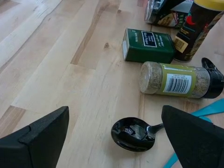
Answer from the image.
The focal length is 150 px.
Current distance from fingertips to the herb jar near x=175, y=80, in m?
Estimated at 0.122 meters.
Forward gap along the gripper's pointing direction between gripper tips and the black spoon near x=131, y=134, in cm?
Looks like 3.4 centimeters.
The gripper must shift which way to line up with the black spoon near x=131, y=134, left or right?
I'm going with right.
